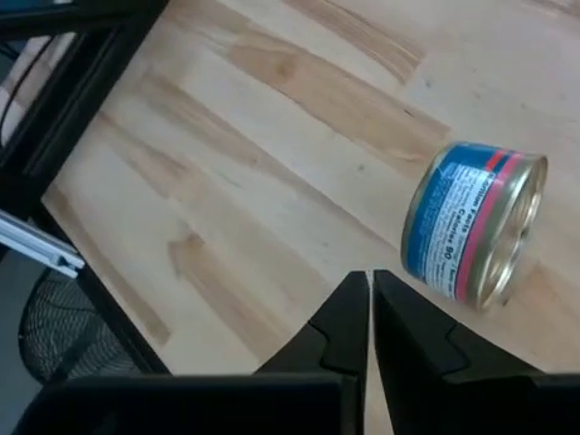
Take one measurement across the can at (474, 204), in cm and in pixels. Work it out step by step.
Physical size ≈ 7.4 cm
Edges: (441, 293), (496, 147)
Apparent size = √((496 - 441)² + (293 - 147)²) = 156 px
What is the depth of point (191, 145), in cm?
36.6
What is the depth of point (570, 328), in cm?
22.5
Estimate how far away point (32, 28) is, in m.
0.348
